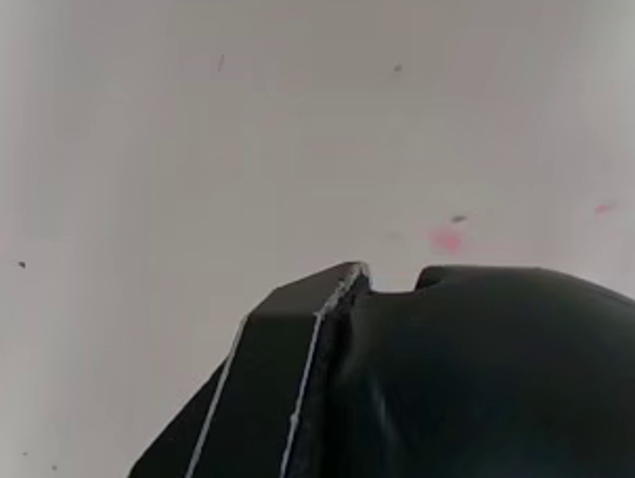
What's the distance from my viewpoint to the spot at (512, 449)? Roughly 6.3 cm
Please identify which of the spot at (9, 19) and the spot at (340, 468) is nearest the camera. The spot at (340, 468)
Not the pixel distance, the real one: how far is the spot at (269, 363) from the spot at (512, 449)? Roughly 2.2 cm
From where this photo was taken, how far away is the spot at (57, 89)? Roughly 14.7 cm
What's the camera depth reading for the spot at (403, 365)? Roughly 7.1 cm
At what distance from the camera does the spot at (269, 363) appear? Roughly 7.3 cm
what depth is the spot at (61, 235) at Roughly 15.2 cm
